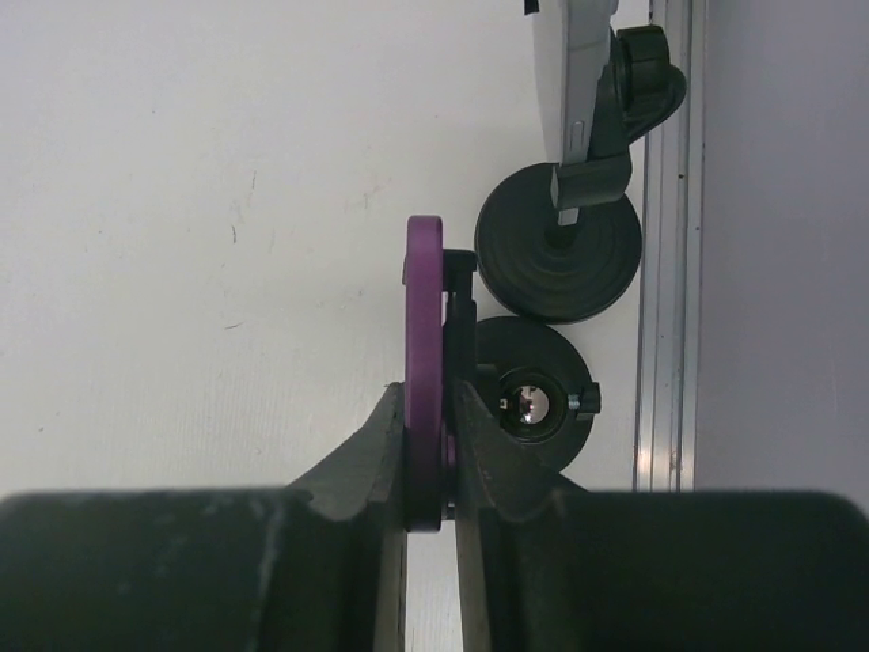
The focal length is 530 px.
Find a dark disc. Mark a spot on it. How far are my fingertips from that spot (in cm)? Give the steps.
Where the fingertips would meet: pixel (431, 395), depth ≈ 14.9 cm
Dark disc: pixel (550, 272), depth ≈ 35.6 cm
Ahead = object depth - fingertip depth = 35.6 - 14.9 = 20.7 cm
Right of the fingertips ≈ 7.8 cm
Down from the fingertips ≈ -5.8 cm
Distance = sqrt(ahead^2 + right^2 + down^2) = sqrt(20.7^2 + 7.8^2 + (-5.8)^2) = 22.9 cm
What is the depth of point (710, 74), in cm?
39.4
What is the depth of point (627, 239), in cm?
35.3
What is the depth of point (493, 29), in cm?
39.4
